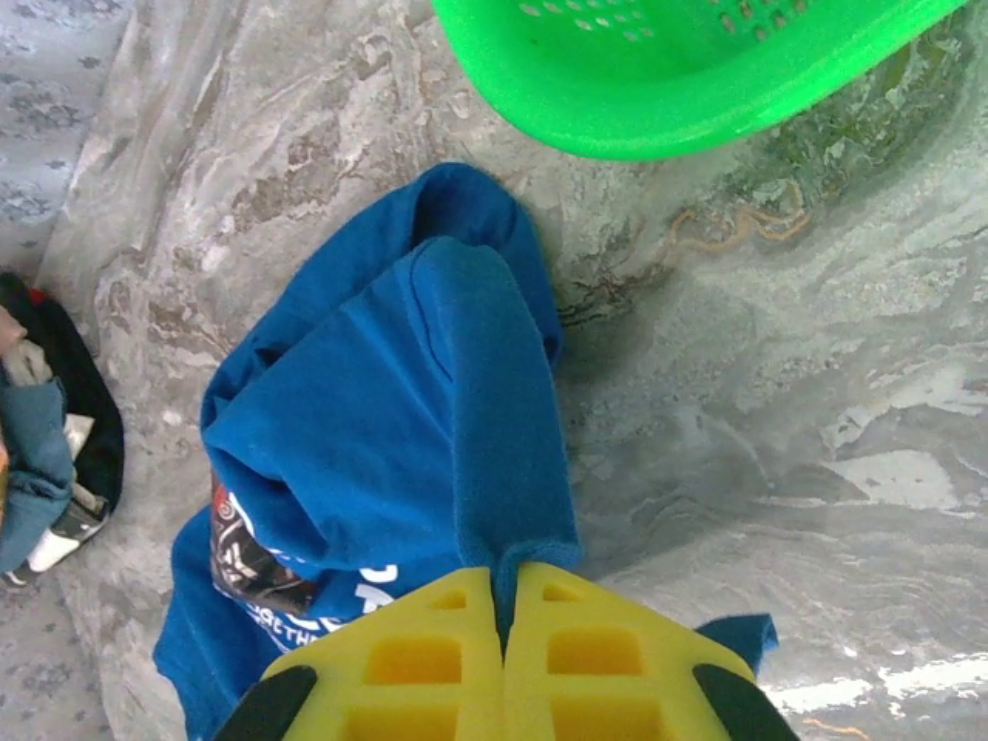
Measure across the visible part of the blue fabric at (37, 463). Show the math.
Actual span ≈ 15.0 cm
Edges: (37, 385), (37, 544)
Apparent span = 544 − 385 = 159 px
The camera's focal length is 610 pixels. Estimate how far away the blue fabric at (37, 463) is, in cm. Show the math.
Depth = focal length × actual span ÷ apparent span = 610 × 15.0 ÷ 159 = 57.5 cm
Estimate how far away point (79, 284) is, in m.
0.575
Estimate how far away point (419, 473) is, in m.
0.260
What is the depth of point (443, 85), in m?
0.284
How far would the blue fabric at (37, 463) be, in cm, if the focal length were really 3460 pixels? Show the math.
Depth = focal length × actual span ÷ apparent span = 3460 × 15.0 ÷ 159 = 326.4 cm
